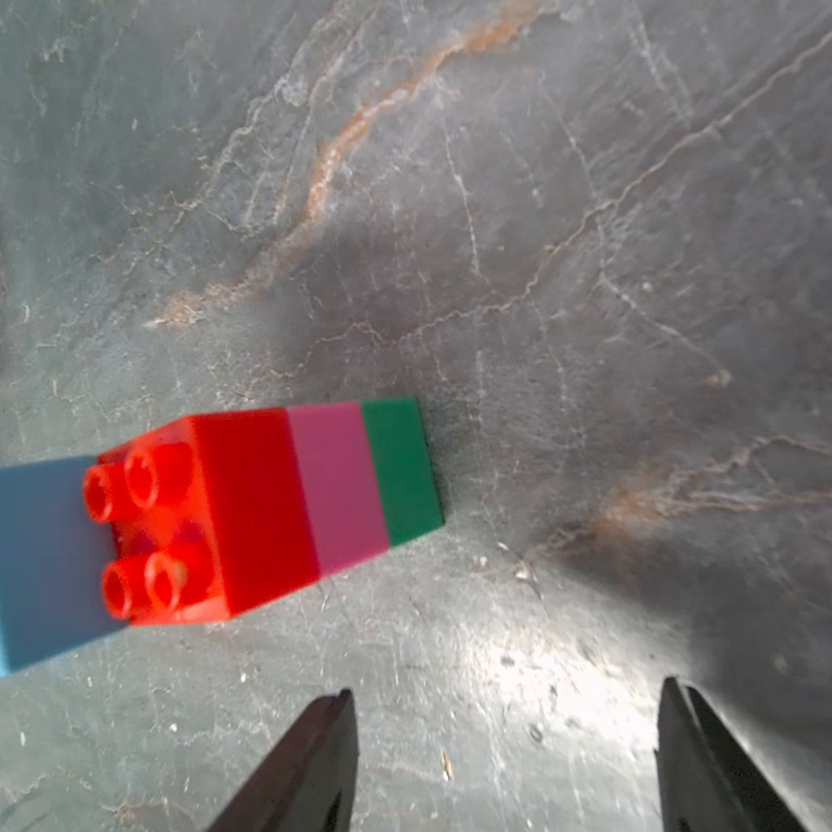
If the gripper stays where it is, which is closer to its fingertips, the pink brick seen at (342, 501) or the short blue brick seen at (6, 549)?
pink brick
Does a leftward translation of the gripper move it away from the green brick seen at (407, 491)?
nope
Quick check: if the gripper pushes 1 in straight ahead, do the fingertips go beyond the green brick seen at (407, 491)?
nope
